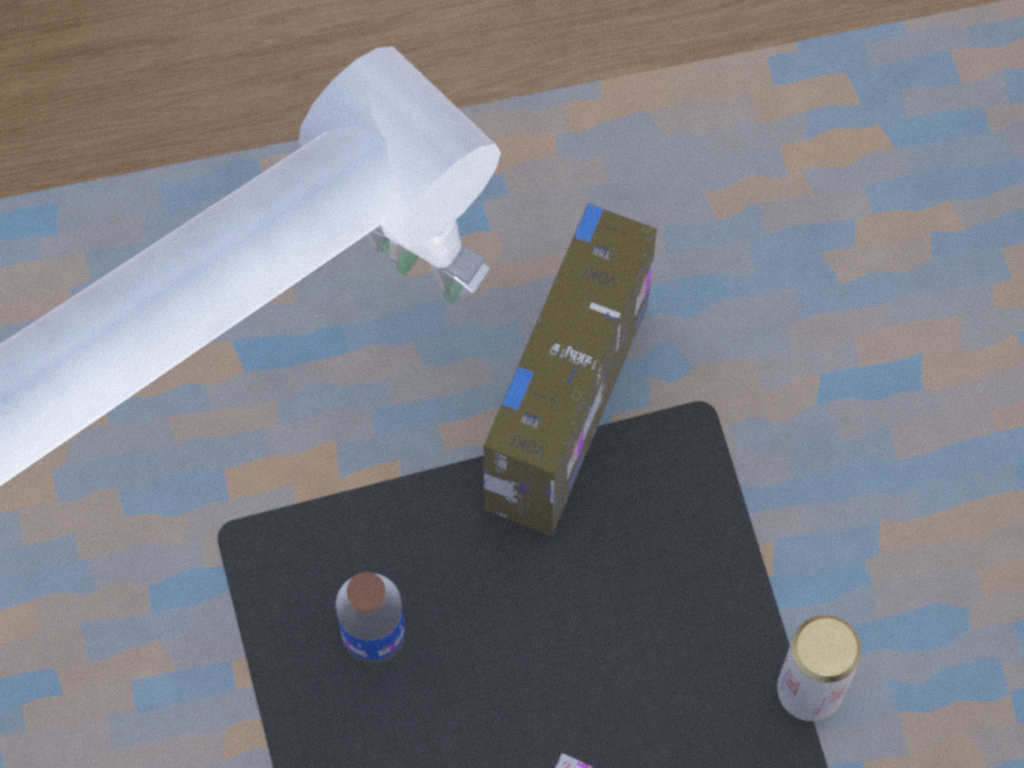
camera depth of the bottle at (371,618): 2.21m.
which nearer the can at (819,667) or the spot at pixel (357,76): The spot at pixel (357,76).
distance from camera to the box at (568,369): 2.22m.
the spot at pixel (123,186) observed depth: 2.45m.
closer one (the spot at pixel (294,643), the spot at pixel (71,310)): The spot at pixel (71,310).
distance camera to the spot at pixel (237,165): 2.46m.
